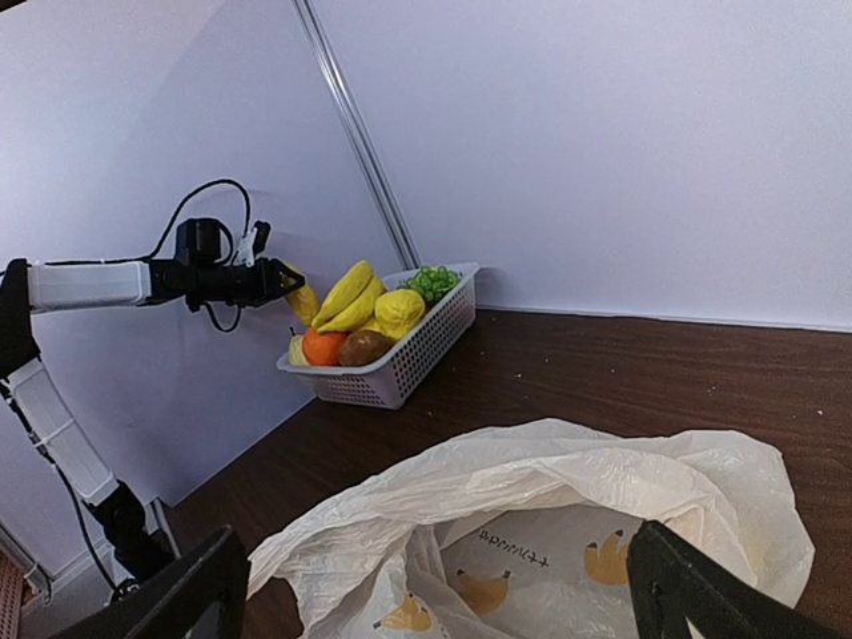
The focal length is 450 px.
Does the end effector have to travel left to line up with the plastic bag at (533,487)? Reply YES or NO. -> NO
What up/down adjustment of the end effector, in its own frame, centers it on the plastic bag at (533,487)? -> down 5.3 inches
